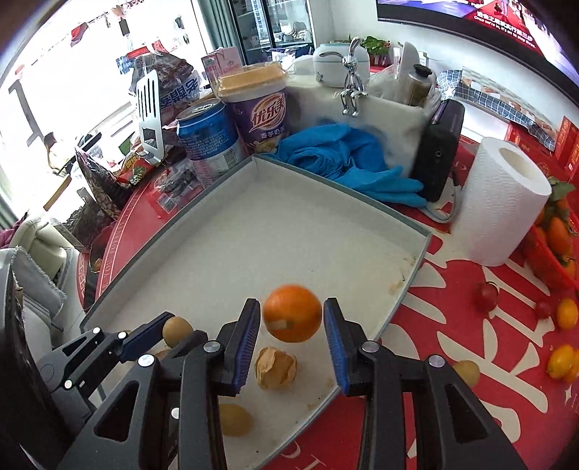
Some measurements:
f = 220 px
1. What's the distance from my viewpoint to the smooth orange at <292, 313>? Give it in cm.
12.8 centimetres.
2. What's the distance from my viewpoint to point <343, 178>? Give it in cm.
20.4 centimetres.
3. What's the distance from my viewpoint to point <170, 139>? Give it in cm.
32.9 centimetres.
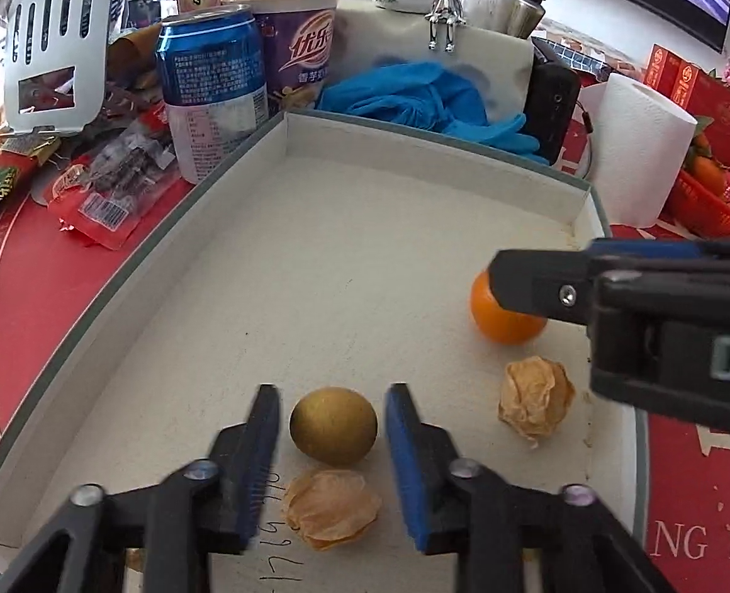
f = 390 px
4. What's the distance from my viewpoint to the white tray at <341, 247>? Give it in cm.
19.4 centimetres.
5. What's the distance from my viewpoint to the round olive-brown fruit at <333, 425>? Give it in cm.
11.1 centimetres.
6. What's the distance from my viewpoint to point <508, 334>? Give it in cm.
14.9 centimetres.
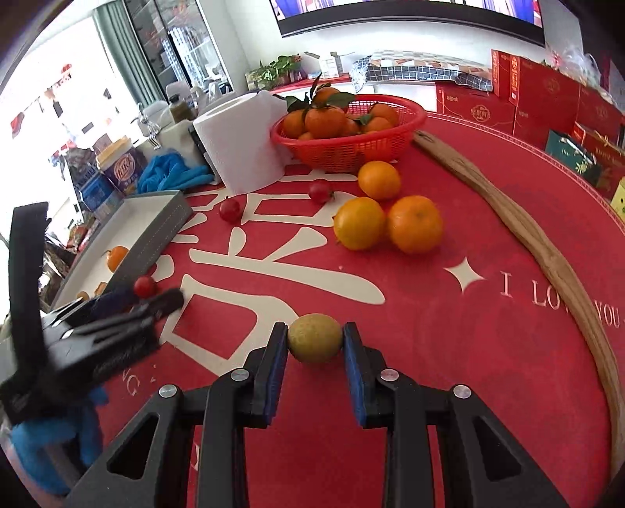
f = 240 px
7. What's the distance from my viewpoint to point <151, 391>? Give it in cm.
13.5 centimetres.
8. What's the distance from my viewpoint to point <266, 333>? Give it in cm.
14.6 centimetres.
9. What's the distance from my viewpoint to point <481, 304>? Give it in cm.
12.1 centimetres.
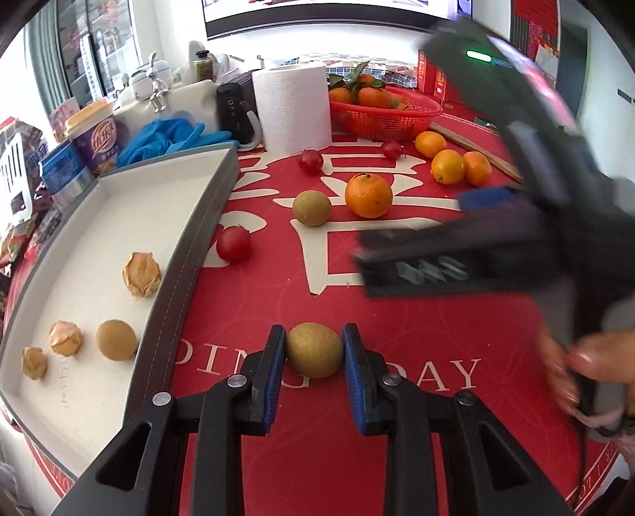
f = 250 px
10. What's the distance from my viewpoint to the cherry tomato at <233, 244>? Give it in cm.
15.5 centimetres.
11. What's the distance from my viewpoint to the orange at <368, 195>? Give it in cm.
16.8 centimetres.
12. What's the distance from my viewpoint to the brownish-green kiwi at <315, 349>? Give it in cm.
10.2 centimetres.
